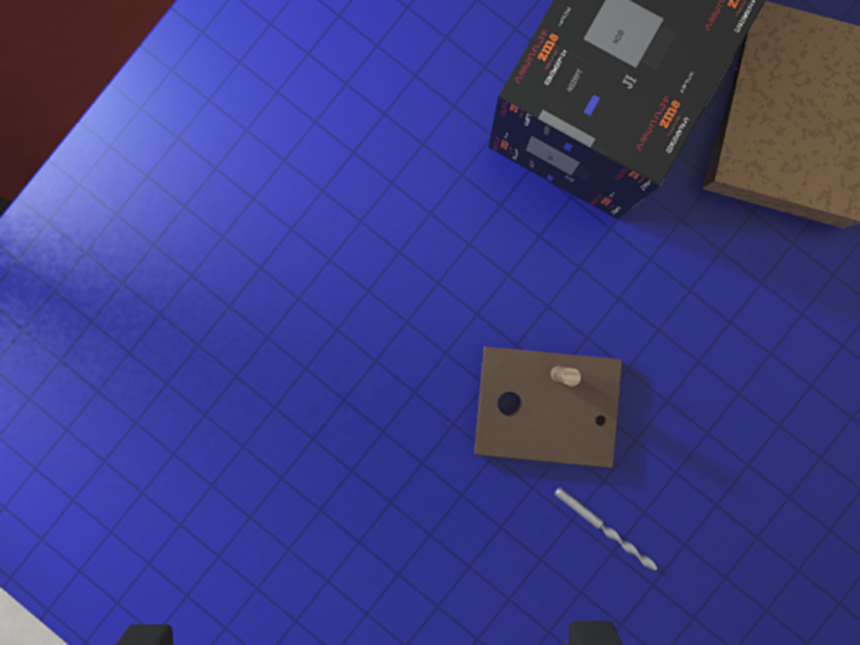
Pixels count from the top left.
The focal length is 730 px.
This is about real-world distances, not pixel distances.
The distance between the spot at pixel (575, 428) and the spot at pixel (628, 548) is 7.0 centimeters.
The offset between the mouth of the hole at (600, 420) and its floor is 0.9 centimeters.
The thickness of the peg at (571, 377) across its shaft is 0.8 centimeters.
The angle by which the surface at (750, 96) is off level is 10 deg.
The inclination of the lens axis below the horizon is 87 deg.
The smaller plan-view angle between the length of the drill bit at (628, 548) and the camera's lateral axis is 38 deg.
